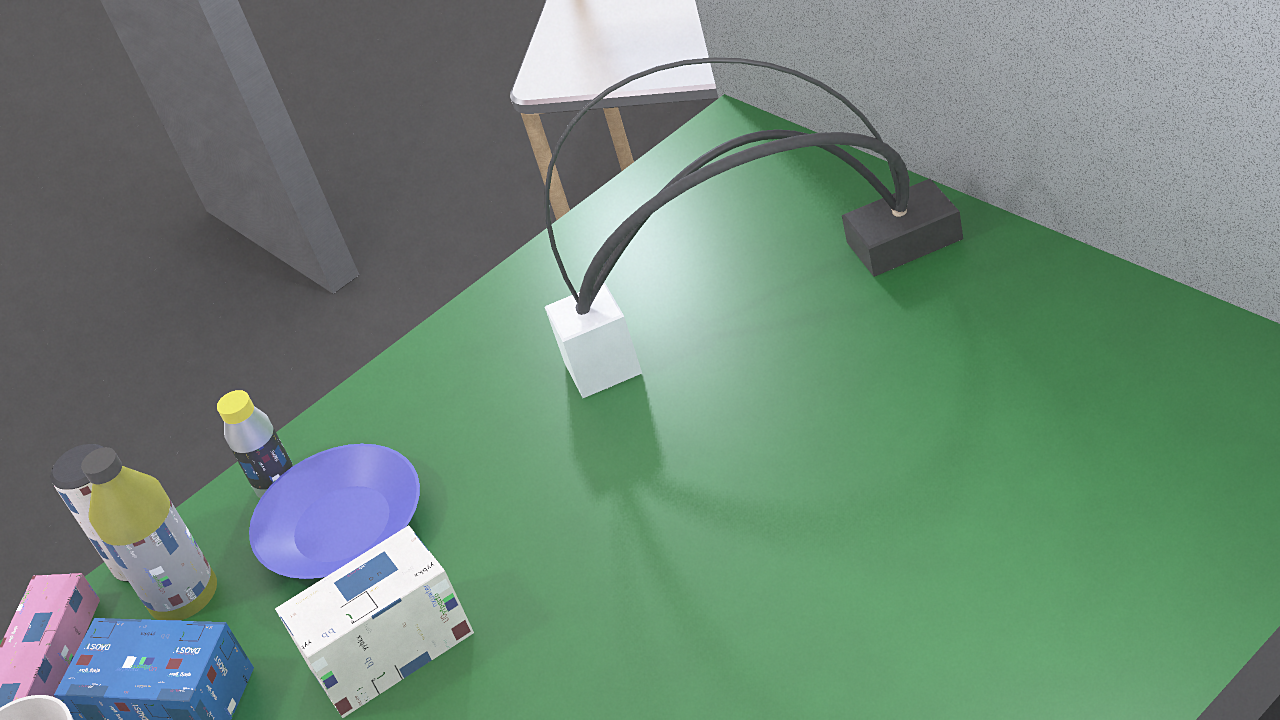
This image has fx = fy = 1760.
Question: Report the point-to-point distance between the plate seen at (333, 509) and the box seen at (155, 671).
Answer: I'd say 0.24 meters.

Question: Any idea how far the bottle seen at (147, 538) is from the spot at pixel (163, 570)?
Answer: Roughly 0.04 meters in a straight line.

Question: Check whether the distance from the camera to the spot at pixel (573, 582) is below 1.9 meters. Yes or no?
Answer: Yes

Question: The spot at pixel (444, 650) and the spot at pixel (573, 582): distance?
Answer: I'd say 0.12 meters.

Question: Report the depth value at the box seen at (155, 671).
Answer: About 1.43 meters from the camera.

